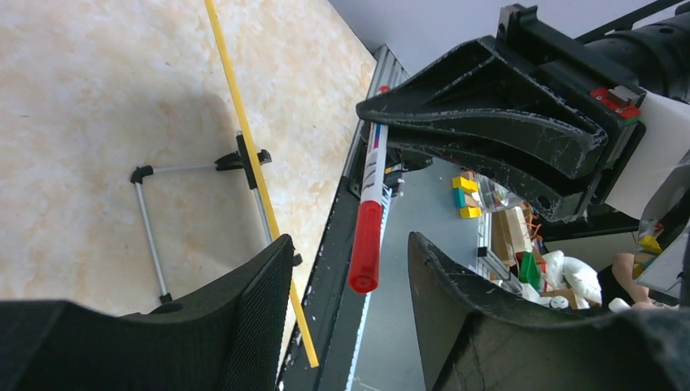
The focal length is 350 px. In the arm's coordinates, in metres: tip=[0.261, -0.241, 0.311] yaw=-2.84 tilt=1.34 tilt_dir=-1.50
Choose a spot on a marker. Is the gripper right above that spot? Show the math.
Marker: at (363, 278)
Spot straight below the gripper: (350, 241)
Gap right in the picture ≈ 0.003 m
Gap up in the picture ≈ -0.016 m
Picture right, in the arm's axes = (cos(yaw), sin(yaw)) = (cos(-2.84), sin(-2.84)) = (-0.955, -0.297)
Picture up, in the arm's axes = (-sin(yaw), cos(yaw)) = (0.297, -0.955)
Move = gap right × picture right + gap up × picture up = 0.003 × (-0.955, -0.297) + (-0.016) × (0.297, -0.955) = (-0.008, 0.014) m
Target = tip + move = (0.261, -0.241) + (-0.008, 0.014) = (0.253, -0.227) m
Distance to move = √((-0.008)² + 0.014²) = 0.016 m
Lined up (within 0.02 m)? 0.016 < 0.02, so yes
